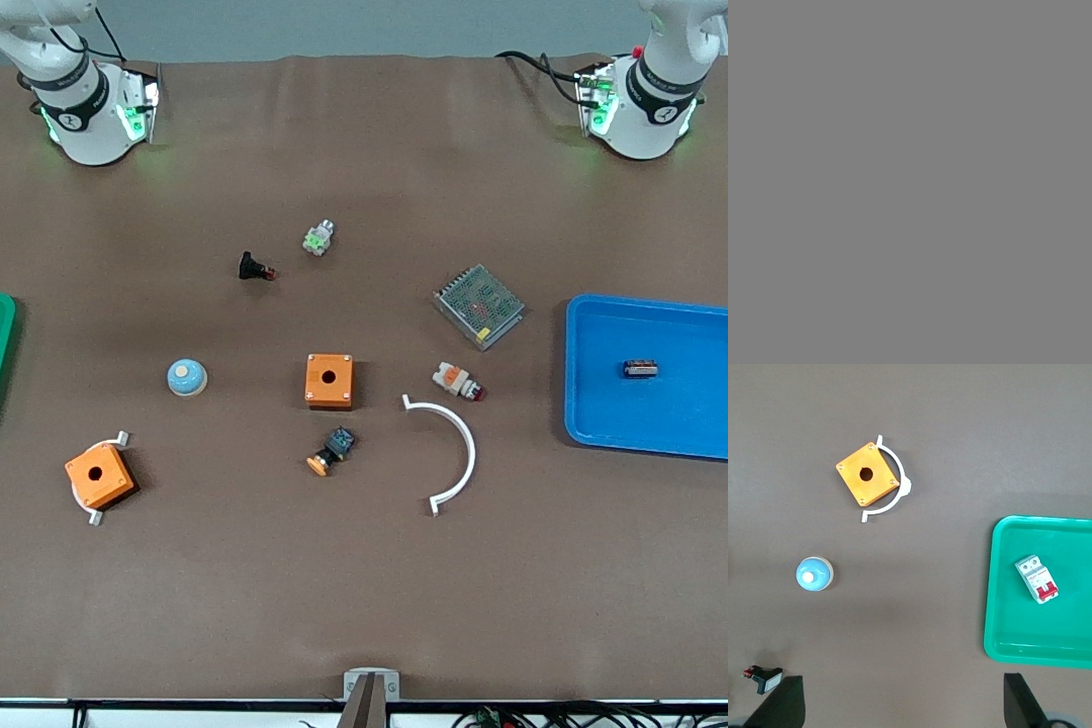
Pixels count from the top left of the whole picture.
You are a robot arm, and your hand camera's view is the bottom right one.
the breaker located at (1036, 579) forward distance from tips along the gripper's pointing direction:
38.7 cm
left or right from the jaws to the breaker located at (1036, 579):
right
